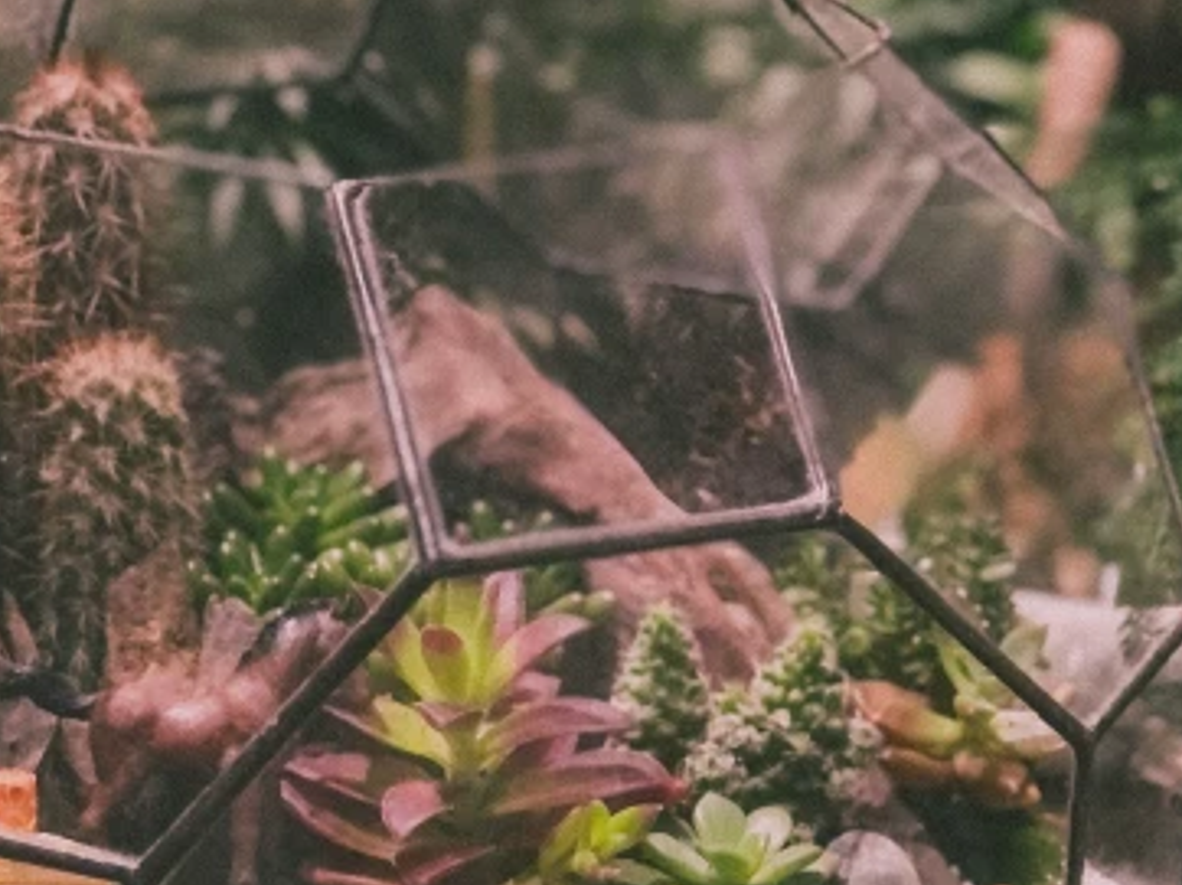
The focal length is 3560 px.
How far from the camera would you say the driftwood piece at pixel (530, 458) is? (in meters) Answer: 0.676 m.
